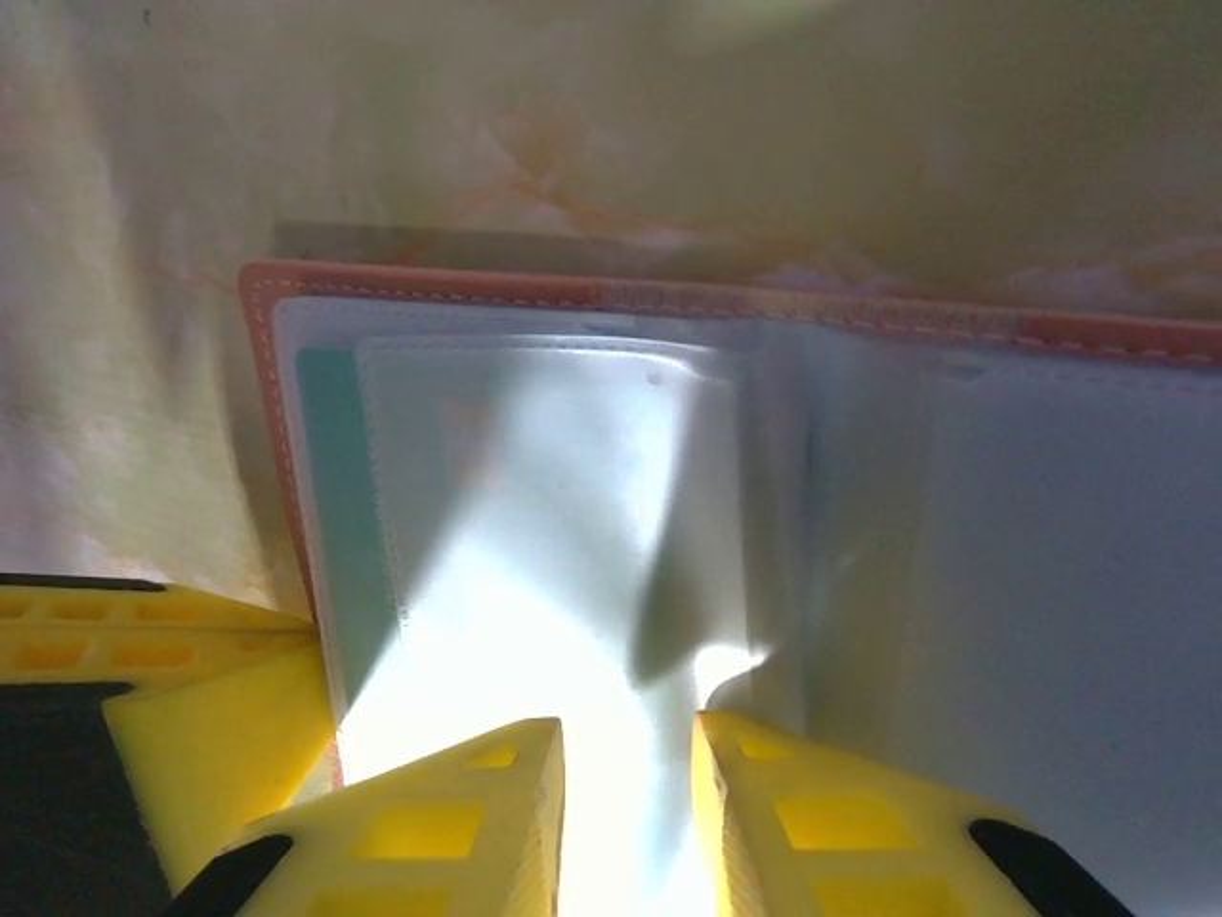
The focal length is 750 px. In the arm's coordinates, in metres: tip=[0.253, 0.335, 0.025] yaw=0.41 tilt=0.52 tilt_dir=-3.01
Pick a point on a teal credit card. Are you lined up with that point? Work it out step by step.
Teal credit card: at (329, 503)
Going straight down, the gripper lands at: (658, 715)
Offset right in the image ≈ -0.051 m
Offset up in the image ≈ 0.025 m
Image right, in the arm's axes = (cos(yaw), sin(yaw)) = (cos(0.41), sin(0.41)) = (0.917, 0.399)
Image up, in the arm's axes = (-sin(yaw), cos(yaw)) = (-0.399, 0.917)
Move = offset right × image right + offset up × image up = -0.051 × (0.917, 0.399) + 0.025 × (-0.399, 0.917) = (-0.057, 0.003) m
New position = tip + move = (0.253, 0.335) + (-0.057, 0.003) = (0.196, 0.338) m
Distance to move = √((-0.057)² + 0.003²) = 0.057 m
Lined up (within 0.02 m)? 0.057 ≥ 0.02, so no
